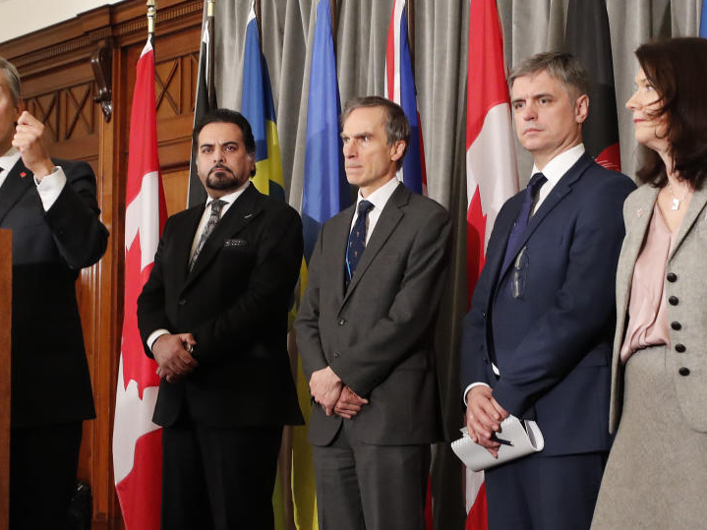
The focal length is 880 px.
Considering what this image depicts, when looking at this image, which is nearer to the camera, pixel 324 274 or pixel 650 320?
pixel 650 320

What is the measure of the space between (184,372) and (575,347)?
4.07 ft

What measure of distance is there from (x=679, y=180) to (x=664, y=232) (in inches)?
4.5

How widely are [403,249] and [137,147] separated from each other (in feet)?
5.78

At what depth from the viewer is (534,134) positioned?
7.66 feet

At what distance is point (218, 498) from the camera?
2.68 metres

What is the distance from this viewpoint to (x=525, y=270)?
2200mm

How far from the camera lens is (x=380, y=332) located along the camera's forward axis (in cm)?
239

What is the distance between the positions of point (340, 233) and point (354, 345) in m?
0.41

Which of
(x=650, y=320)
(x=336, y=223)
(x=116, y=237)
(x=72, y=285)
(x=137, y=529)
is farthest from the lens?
(x=116, y=237)

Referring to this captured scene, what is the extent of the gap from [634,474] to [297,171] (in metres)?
2.51

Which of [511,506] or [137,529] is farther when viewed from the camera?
[137,529]

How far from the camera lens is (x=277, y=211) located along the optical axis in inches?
115

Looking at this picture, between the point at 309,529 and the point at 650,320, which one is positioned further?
the point at 309,529

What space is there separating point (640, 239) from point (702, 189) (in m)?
0.17

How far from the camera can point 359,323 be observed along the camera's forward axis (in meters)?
2.46

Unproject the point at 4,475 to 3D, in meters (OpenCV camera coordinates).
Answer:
(-0.76, 0.46, 1.91)

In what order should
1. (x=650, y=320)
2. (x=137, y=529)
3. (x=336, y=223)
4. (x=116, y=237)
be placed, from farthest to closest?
(x=116, y=237), (x=137, y=529), (x=336, y=223), (x=650, y=320)

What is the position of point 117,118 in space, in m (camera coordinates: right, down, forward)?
(-1.39, -0.86, 5.19)

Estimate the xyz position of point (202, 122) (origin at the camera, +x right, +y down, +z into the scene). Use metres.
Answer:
(-0.54, -0.51, 3.17)

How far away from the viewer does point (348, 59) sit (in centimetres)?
398

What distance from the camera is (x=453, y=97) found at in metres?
3.60

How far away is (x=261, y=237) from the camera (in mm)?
2860
